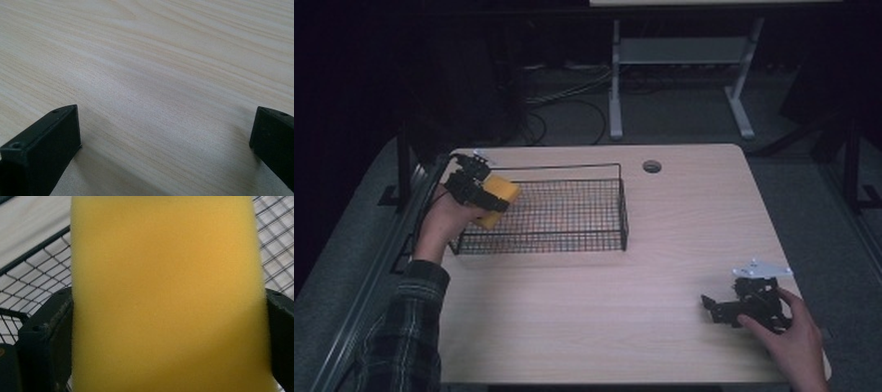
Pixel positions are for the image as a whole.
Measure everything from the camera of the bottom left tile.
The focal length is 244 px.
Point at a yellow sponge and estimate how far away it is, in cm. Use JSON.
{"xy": [167, 307], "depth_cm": 8.0}
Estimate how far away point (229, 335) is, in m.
0.079
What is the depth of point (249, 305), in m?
0.081
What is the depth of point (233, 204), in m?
0.084
